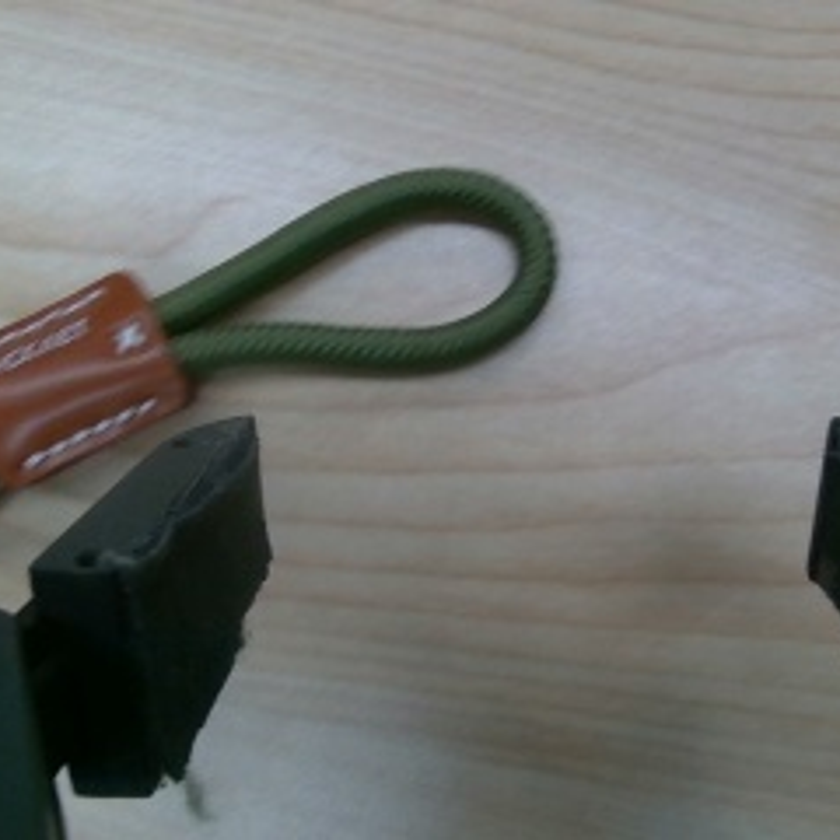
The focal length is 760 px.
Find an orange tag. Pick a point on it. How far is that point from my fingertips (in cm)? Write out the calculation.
Where the fingertips would meet: pixel (538, 463), depth ≈ 11.2 cm
Orange tag: pixel (54, 386), depth ≈ 11.6 cm
Ahead = object depth - fingertip depth = 11.6 - 11.2 = 0.4 cm
Right of the fingertips ≈ -7.4 cm
Down from the fingertips ≈ -1.2 cm
Straight-line distance = √(ahead² + right² + down²) = √(0.4² + (-7.4)² + (-1.2)²) = 7.5 cm
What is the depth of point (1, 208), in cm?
13.3
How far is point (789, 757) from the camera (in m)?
0.126
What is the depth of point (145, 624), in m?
0.065
